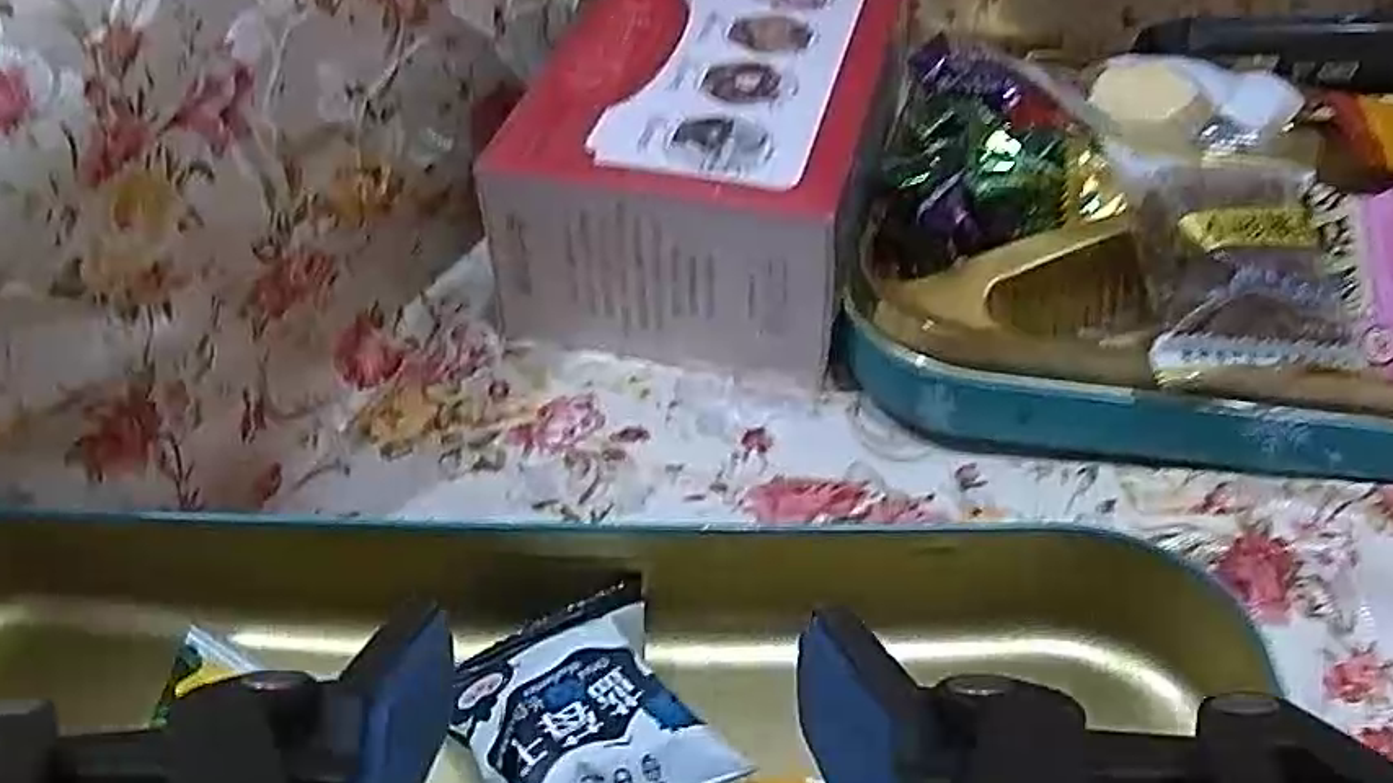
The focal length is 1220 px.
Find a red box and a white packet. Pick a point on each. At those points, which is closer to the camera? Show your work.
Red box: pixel (671, 193), depth ~ 31.0 cm
White packet: pixel (581, 744), depth ~ 21.2 cm
Depths: 21.2 < 31.0
Closer to the camera: white packet
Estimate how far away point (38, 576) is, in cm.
26.4
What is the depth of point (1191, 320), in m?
0.269
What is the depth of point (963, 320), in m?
0.298
